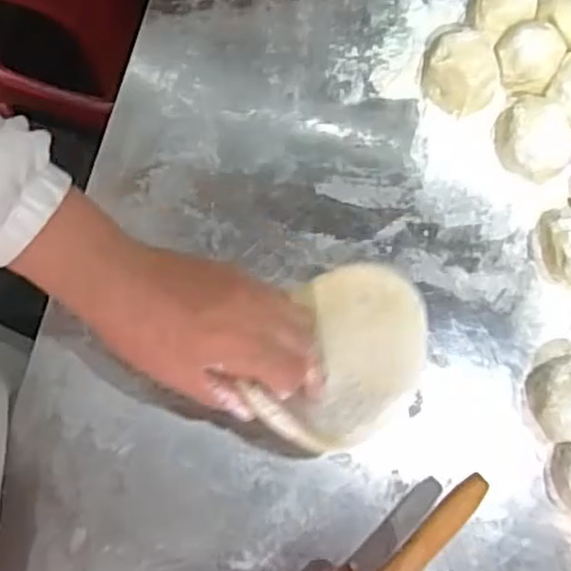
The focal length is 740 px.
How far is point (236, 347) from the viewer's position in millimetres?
404

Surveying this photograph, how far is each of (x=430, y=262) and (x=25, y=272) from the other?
0.970ft

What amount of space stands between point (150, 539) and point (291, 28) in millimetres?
406

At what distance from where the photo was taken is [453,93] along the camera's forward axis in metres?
0.560

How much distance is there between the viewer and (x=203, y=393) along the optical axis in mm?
428

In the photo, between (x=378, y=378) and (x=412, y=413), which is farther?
(x=412, y=413)

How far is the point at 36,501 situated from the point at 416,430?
26.9cm

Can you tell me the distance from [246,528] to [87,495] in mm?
112

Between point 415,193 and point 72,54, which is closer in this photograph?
point 415,193

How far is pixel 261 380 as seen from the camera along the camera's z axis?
1.383 feet

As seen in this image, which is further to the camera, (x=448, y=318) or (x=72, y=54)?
(x=72, y=54)

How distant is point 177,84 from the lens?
592mm

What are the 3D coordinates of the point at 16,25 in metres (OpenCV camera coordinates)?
(-0.404, -0.391, 1.102)

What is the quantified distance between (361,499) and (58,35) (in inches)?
34.71

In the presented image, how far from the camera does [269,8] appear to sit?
0.605m

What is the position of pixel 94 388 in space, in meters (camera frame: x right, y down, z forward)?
(-0.136, 0.073, 0.530)

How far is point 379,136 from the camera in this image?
1.898ft

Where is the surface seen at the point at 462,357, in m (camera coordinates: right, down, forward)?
(0.130, 0.053, 0.542)

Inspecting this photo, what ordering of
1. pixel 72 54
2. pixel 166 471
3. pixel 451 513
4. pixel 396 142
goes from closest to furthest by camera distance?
pixel 451 513, pixel 166 471, pixel 396 142, pixel 72 54

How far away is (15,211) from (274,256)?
0.219 meters

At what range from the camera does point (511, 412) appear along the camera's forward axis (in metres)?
0.535

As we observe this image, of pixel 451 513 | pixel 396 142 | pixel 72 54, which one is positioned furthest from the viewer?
pixel 72 54

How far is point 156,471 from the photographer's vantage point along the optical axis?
20.52 inches
